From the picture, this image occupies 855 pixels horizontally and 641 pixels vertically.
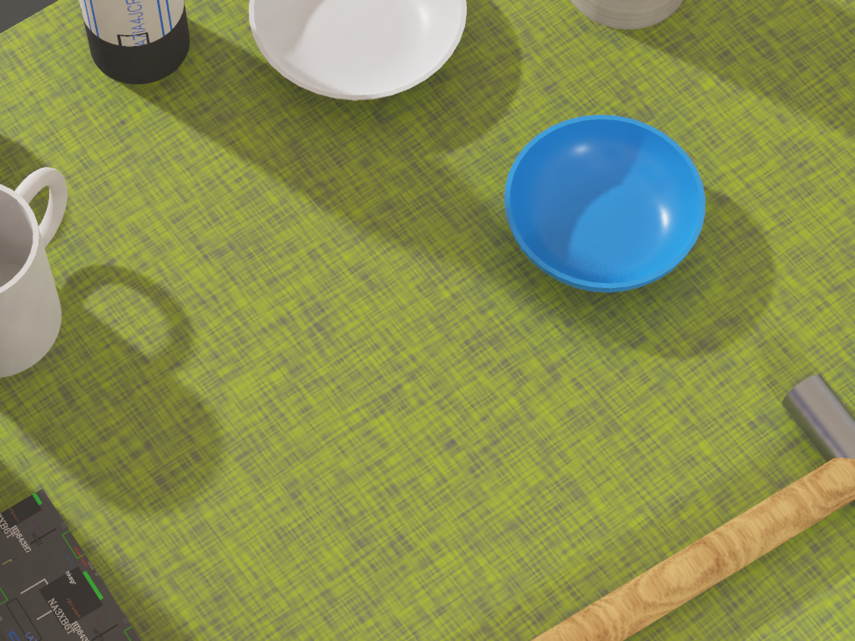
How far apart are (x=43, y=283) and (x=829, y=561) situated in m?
0.447

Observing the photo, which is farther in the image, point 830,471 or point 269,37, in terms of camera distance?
point 269,37

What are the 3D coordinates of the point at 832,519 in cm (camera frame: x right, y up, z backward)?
(21.8, -10.7, -125.6)

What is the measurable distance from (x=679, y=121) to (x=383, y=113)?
0.174 metres

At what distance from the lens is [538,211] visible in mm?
1336

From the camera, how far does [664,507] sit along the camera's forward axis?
125.9cm

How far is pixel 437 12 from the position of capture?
139.4 centimetres

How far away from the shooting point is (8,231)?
1.287 meters

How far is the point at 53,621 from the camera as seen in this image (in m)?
1.212

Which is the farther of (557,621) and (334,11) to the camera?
(334,11)

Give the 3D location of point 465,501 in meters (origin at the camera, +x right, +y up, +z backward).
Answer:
(0.021, -0.098, -1.260)

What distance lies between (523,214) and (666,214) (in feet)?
0.272

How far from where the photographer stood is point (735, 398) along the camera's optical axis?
1289 millimetres

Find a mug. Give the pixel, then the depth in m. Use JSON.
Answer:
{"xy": [35, 282], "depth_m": 1.240}

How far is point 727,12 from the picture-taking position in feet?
4.623

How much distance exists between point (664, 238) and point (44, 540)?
1.268 ft

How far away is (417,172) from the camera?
1.356m
